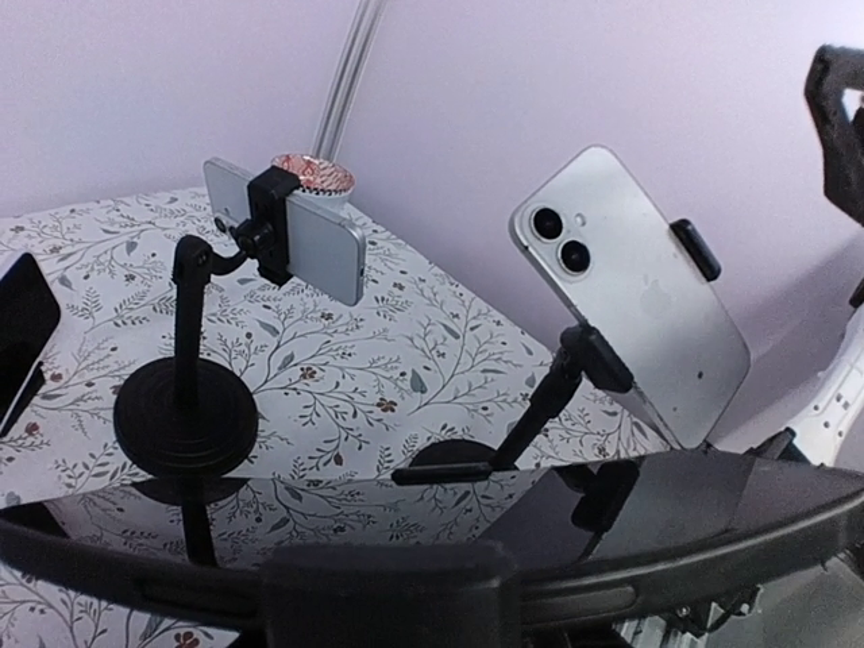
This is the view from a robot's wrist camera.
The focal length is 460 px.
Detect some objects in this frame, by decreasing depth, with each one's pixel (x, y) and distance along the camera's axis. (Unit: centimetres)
1. red patterned bowl: [316, 176], 63.5 cm
2. black phone stand: [185, 413], 29.2 cm
3. silver smartphone: [327, 250], 28.5 cm
4. black phone stand: [583, 351], 19.4 cm
5. white smartphone: [591, 231], 18.9 cm

